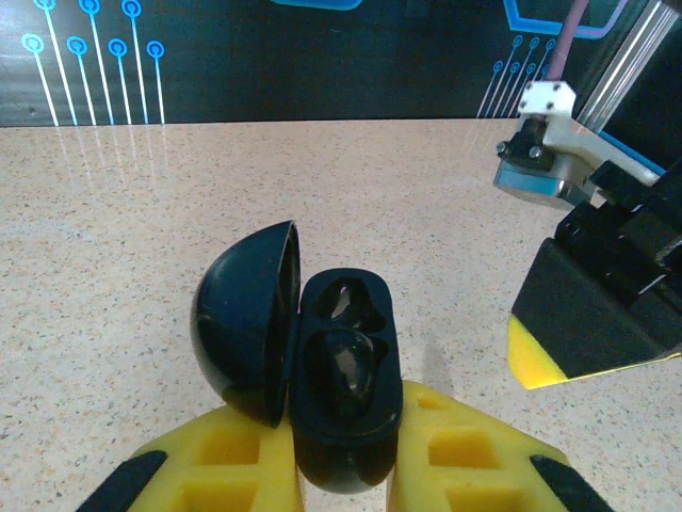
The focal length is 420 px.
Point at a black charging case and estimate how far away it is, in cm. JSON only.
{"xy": [323, 351], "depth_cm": 6.9}
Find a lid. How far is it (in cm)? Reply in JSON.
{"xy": [245, 308], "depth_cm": 7.0}
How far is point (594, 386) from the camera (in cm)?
33.7
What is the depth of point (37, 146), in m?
0.425
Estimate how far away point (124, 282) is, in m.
0.324
